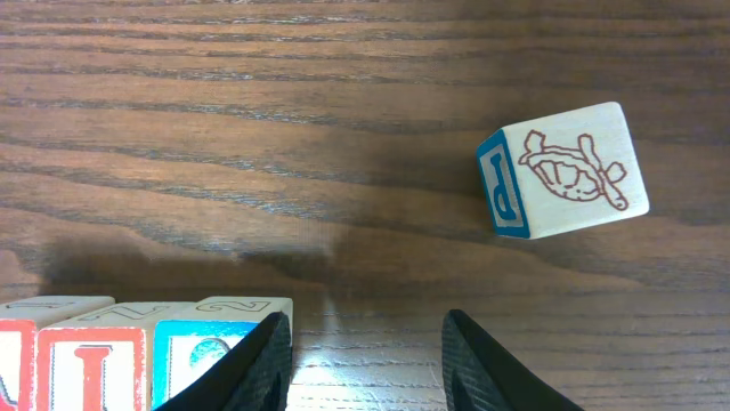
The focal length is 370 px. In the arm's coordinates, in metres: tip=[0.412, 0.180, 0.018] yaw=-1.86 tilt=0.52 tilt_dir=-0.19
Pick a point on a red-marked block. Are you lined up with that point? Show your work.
Red-marked block: at (29, 314)
Going straight down, the gripper lands at: (366, 317)
Offset right in the picture ≈ -0.093 m
Offset up in the picture ≈ 0.004 m
Picture right, in the arm's axes = (cos(yaw), sin(yaw)) = (cos(-1.86), sin(-1.86)) = (-0.285, -0.958)
Picture up, in the arm's axes = (-sin(yaw), cos(yaw)) = (0.958, -0.285)
Move = offset right × picture right + offset up × picture up = -0.093 × (-0.285, -0.958) + 0.004 × (0.958, -0.285) = (0.030, 0.088) m
New position = tip + move = (0.412, 0.180) + (0.030, 0.088) = (0.442, 0.268) m
Length of the move = √(0.030² + 0.088²) = 0.093 m
Lined up (within 0.02 m)? 0.093 ≥ 0.02, so no
